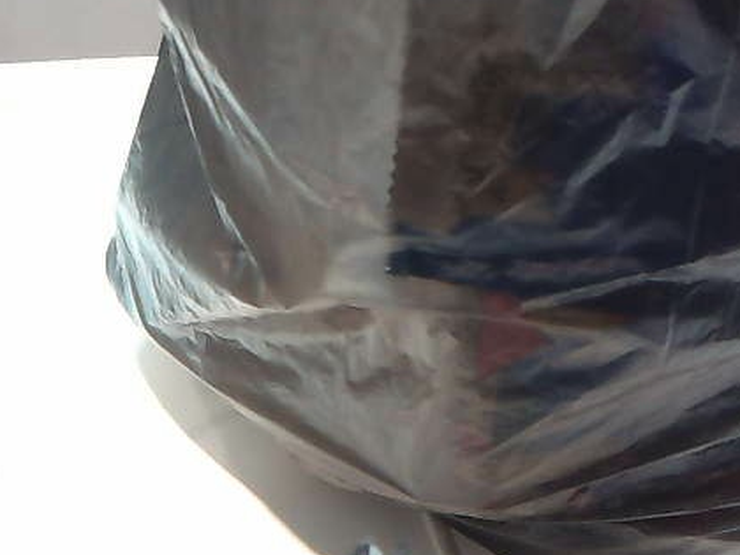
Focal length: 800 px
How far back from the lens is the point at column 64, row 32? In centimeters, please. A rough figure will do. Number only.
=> 78
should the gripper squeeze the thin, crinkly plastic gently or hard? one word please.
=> gently
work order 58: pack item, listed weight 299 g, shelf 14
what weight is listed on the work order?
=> the listed weight is 299 g.
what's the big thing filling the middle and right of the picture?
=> it's a see-through plastic bag with something brown and dark blue inside.
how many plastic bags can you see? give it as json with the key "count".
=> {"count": 1}
